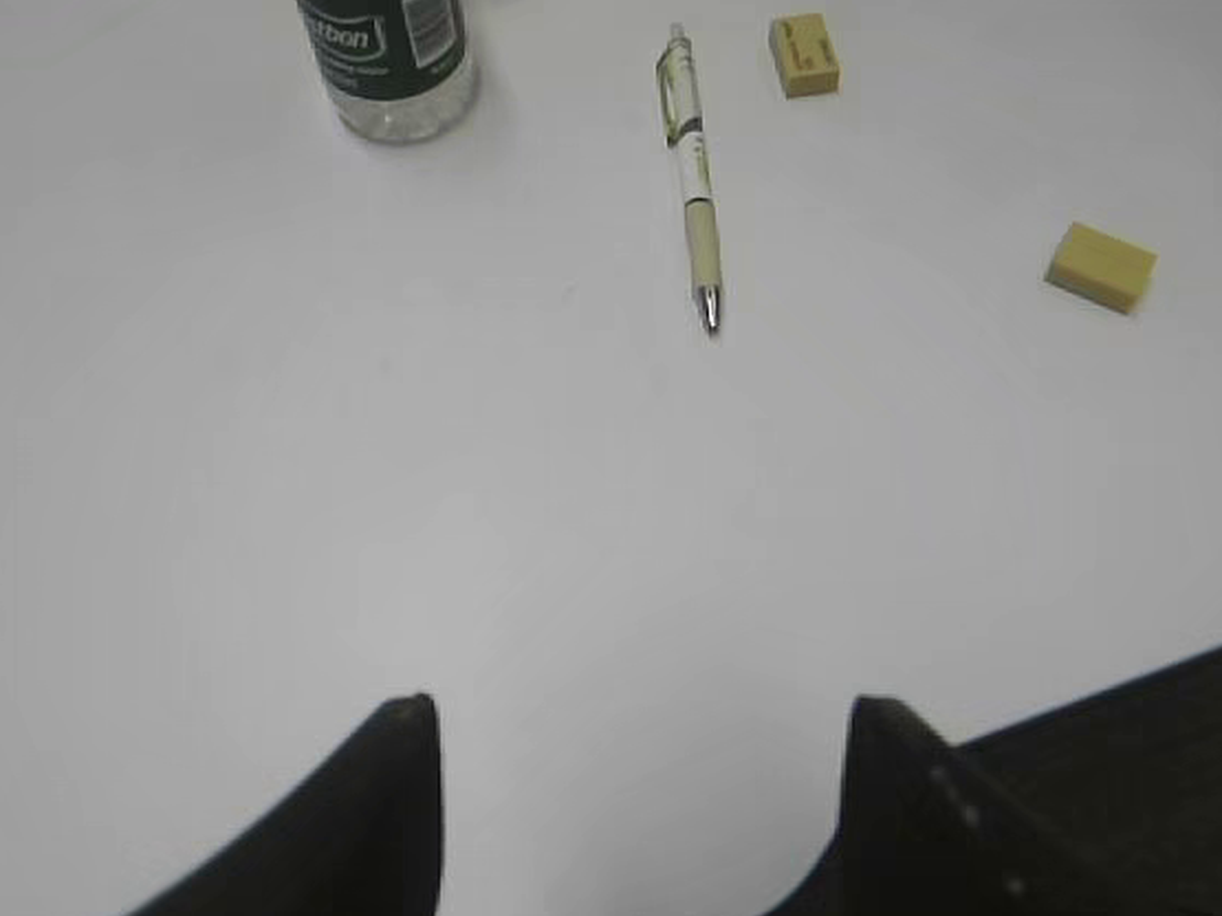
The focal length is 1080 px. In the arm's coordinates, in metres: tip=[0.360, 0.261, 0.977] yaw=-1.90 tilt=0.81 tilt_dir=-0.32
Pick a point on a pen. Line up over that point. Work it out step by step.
Pen: at (681, 100)
Going straight down, the gripper lands at: (629, 906)
Offset right in the picture ≈ 0.019 m
Offset up in the picture ≈ 0.296 m
Picture right, in the arm's axes = (cos(yaw), sin(yaw)) = (cos(-1.90), sin(-1.90)) = (-0.323, -0.946)
Picture up, in the arm's axes = (-sin(yaw), cos(yaw)) = (0.946, -0.323)
Move = offset right × picture right + offset up × picture up = 0.019 × (-0.323, -0.946) + 0.296 × (0.946, -0.323) = (0.274, -0.114) m
New position = tip + move = (0.360, 0.261) + (0.274, -0.114) = (0.634, 0.147) m
Length of the move = √(0.274² + (-0.114)²) = 0.297 m
Lined up before the move (within 0.02 m)? 0.297 ≥ 0.02, so no
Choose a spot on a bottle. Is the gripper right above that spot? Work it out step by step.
Bottle: at (390, 51)
Going straight down, the gripper lands at: (629, 906)
Offset right in the picture ≈ -0.086 m
Offset up in the picture ≈ 0.280 m
Picture right, in the arm's axes = (cos(yaw), sin(yaw)) = (cos(-1.90), sin(-1.90)) = (-0.323, -0.946)
Picture up, in the arm's axes = (-sin(yaw), cos(yaw)) = (0.946, -0.323)
Move = offset right × picture right + offset up × picture up = -0.086 × (-0.323, -0.946) + 0.280 × (0.946, -0.323) = (0.293, -0.009) m
New position = tip + move = (0.360, 0.261) + (0.293, -0.009) = (0.653, 0.252) m
Length of the move = √(0.293² + (-0.009)²) = 0.293 m
Lined up (within 0.02 m)? 0.293 ≥ 0.02, so no
